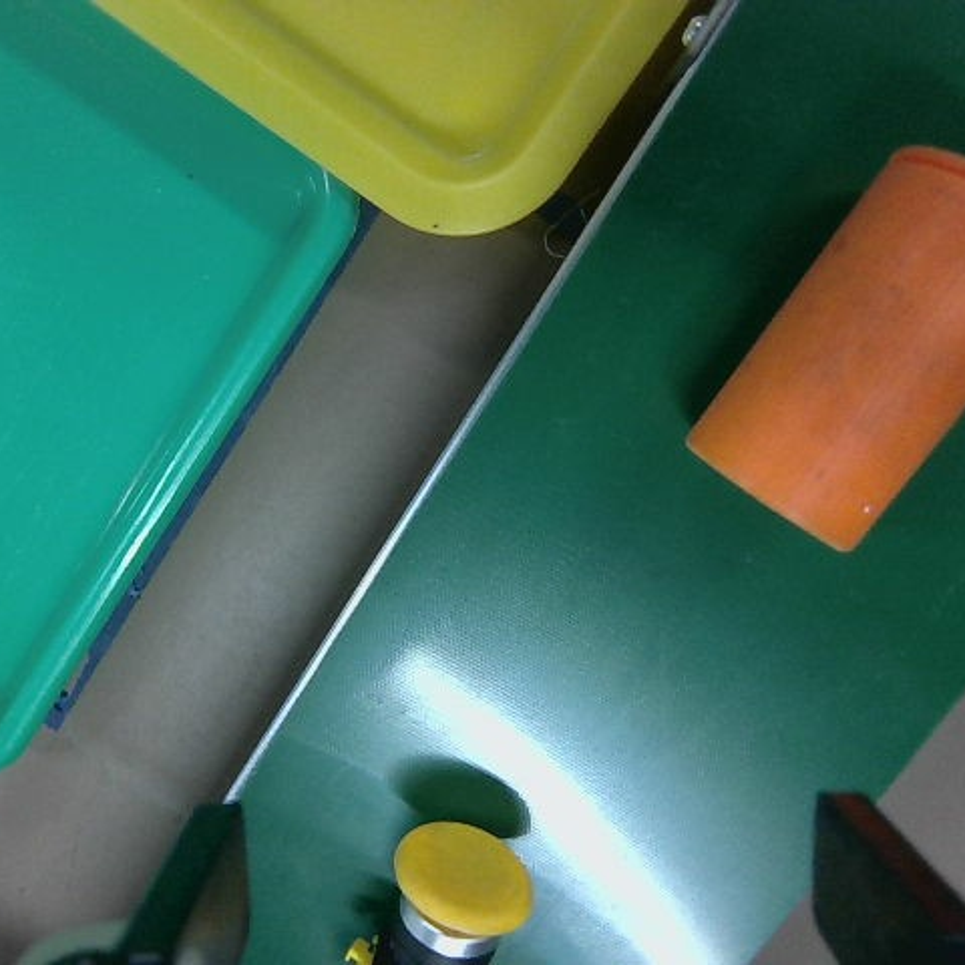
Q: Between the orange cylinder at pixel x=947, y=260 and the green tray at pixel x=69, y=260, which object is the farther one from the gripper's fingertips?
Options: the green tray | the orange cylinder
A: the green tray
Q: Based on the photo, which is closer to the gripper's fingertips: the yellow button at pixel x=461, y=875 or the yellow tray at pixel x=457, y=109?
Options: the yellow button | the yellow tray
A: the yellow button
